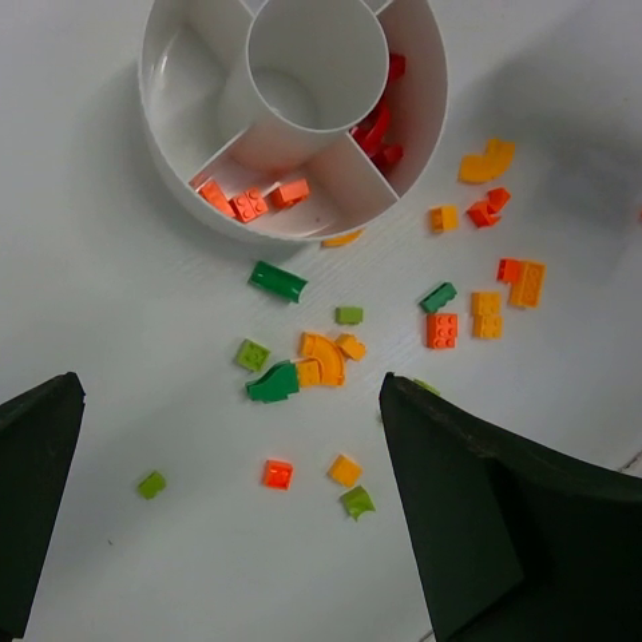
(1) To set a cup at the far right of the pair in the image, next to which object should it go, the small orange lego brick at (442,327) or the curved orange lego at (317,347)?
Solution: the small orange lego brick
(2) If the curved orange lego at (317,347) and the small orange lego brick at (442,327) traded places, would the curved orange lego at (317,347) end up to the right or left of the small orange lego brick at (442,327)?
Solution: right
